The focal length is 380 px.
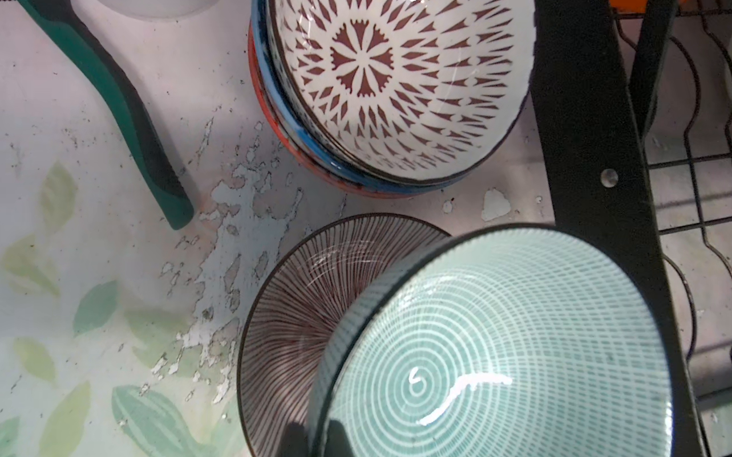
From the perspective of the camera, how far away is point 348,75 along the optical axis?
17.8 centimetres

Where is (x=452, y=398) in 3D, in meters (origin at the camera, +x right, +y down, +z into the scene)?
(0.031, 0.060, 0.152)

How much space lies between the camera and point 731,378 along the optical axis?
0.295m

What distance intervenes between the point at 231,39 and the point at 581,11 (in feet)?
0.579

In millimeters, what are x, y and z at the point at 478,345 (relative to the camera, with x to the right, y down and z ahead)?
(40, 40, 150)

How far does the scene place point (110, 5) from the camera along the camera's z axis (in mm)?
179

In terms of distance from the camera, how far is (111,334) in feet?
0.563

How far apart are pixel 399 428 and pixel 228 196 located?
5.09 inches

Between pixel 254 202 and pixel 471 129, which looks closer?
pixel 471 129

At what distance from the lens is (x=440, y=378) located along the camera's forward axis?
0.151m

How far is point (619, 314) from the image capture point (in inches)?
5.00

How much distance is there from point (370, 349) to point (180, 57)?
171mm

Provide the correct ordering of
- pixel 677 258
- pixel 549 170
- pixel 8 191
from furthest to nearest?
pixel 677 258 → pixel 549 170 → pixel 8 191

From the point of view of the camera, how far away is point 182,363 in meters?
0.182

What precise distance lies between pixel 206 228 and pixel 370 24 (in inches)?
4.89

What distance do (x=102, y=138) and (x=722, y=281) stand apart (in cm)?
40.0

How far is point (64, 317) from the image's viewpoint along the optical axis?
0.542 ft

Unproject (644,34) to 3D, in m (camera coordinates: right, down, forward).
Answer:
(0.117, -0.078, 0.182)

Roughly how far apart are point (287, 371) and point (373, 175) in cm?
8.5

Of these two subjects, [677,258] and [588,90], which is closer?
[588,90]

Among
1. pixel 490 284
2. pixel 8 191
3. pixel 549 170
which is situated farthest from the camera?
pixel 549 170

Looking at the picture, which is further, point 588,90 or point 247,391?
point 588,90

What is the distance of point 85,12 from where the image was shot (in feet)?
0.583
